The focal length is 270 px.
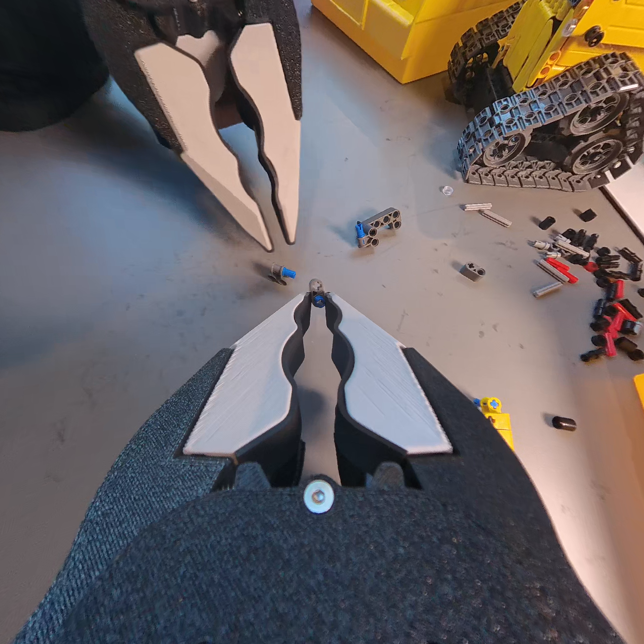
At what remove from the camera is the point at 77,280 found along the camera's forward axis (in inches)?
6.98

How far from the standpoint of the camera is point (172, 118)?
5.12 inches

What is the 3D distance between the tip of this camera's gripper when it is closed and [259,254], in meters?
0.070

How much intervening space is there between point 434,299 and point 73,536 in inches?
9.34

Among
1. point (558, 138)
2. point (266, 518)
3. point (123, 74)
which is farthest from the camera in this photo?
point (558, 138)

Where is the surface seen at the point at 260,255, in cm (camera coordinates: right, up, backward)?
(-4.4, 4.8, -19.5)

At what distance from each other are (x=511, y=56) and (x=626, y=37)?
0.074 meters

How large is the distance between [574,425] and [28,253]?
0.361 metres

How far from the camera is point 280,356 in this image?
9.1 centimetres

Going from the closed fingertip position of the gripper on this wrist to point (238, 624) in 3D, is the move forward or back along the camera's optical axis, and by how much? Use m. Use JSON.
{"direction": "back", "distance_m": 0.115}

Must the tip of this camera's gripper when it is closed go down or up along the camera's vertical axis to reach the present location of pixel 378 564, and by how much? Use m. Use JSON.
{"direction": "down", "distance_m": 0.053}

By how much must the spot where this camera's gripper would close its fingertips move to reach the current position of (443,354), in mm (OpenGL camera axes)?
(79, -36, -23)

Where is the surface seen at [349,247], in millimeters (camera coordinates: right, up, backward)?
(21, 56, -203)

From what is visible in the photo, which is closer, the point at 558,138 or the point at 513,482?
the point at 513,482

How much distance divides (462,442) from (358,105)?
318 millimetres

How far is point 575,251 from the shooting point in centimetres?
20.6

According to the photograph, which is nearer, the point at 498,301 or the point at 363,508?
the point at 363,508

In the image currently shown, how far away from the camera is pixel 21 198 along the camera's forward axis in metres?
0.198

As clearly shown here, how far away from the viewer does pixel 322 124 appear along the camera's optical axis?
25.5 centimetres

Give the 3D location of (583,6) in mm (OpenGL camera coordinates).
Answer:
(156, 188, -161)

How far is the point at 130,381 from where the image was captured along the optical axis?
156mm

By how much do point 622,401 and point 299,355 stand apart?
213 millimetres

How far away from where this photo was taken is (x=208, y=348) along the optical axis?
0.546 ft

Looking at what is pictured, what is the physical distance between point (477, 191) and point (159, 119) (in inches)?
9.40

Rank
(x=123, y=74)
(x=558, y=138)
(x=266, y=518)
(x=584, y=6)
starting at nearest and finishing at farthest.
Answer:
(x=266, y=518)
(x=123, y=74)
(x=584, y=6)
(x=558, y=138)

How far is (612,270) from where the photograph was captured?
202mm
